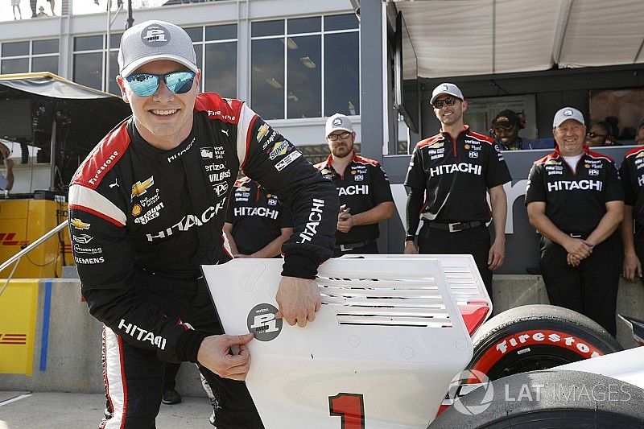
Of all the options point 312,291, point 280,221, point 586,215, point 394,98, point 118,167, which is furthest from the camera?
point 394,98

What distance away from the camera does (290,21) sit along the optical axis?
17578mm

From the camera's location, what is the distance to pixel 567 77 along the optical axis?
29.0ft

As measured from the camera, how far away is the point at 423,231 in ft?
14.2

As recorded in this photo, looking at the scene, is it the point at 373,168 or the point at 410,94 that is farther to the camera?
the point at 410,94

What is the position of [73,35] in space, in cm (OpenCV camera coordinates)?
(-865, -625, 1923)

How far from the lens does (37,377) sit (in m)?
4.77

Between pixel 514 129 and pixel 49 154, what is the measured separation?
6544 millimetres

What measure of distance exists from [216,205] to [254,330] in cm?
74

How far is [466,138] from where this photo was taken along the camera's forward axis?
14.2ft

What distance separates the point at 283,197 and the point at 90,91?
660cm

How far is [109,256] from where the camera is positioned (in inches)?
73.9

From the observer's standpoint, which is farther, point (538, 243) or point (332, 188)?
point (538, 243)

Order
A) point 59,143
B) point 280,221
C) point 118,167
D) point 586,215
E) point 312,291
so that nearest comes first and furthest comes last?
point 312,291 < point 118,167 < point 586,215 < point 280,221 < point 59,143

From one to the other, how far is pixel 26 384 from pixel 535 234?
4.63m

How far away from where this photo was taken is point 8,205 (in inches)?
298

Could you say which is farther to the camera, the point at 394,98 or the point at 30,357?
the point at 394,98

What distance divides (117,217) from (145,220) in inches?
5.0

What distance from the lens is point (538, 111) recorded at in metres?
8.87

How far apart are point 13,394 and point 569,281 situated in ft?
14.9

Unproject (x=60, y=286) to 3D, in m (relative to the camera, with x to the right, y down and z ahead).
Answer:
(-2.29, 0.63, 4.84)

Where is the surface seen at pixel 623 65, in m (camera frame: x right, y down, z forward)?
(4.74, -2.34, 8.68)

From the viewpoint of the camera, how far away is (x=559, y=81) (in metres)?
8.88
